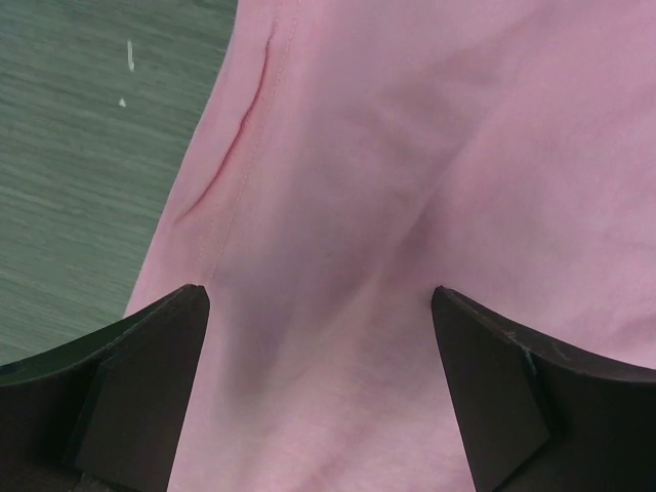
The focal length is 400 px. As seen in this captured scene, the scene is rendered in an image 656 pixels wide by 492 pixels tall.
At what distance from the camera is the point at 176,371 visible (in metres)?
0.119

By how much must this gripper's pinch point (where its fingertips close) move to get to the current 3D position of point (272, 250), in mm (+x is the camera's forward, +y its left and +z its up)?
(7, 19, 17)

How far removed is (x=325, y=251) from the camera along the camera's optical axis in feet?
0.504

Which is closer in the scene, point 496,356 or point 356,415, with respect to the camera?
point 496,356

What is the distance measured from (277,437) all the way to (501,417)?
103 millimetres

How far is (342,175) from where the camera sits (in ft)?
0.489

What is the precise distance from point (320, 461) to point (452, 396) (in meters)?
0.070

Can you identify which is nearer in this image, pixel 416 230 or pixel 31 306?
pixel 416 230

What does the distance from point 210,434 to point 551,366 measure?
14.4cm

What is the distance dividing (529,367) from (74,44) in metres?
0.188

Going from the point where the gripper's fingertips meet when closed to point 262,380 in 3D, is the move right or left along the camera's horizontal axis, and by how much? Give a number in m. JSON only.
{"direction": "left", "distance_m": 0.024}

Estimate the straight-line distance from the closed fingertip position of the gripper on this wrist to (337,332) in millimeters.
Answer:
18

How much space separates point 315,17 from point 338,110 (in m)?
0.033

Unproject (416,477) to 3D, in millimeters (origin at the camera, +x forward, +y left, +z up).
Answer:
(162, -36, -93)

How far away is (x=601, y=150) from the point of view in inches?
5.42

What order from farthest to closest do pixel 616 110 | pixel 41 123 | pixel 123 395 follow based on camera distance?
pixel 41 123 → pixel 616 110 → pixel 123 395

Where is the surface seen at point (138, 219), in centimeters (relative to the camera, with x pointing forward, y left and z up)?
(16.1, 7.6, 1.1)

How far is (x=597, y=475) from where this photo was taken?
6.5 cm

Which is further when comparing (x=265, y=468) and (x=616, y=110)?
(x=265, y=468)

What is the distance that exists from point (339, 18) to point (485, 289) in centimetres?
11.1

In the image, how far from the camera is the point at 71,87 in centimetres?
15.6

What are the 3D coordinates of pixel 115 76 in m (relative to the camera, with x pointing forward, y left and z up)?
(0.154, 0.082, 0.066)

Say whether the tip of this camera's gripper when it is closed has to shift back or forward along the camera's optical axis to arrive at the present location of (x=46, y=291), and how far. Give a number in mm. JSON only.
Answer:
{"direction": "forward", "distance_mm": 20}

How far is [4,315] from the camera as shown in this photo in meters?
0.174

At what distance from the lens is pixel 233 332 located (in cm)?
16.2

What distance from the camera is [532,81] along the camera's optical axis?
138 mm

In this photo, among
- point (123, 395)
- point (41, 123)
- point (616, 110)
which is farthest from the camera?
point (41, 123)
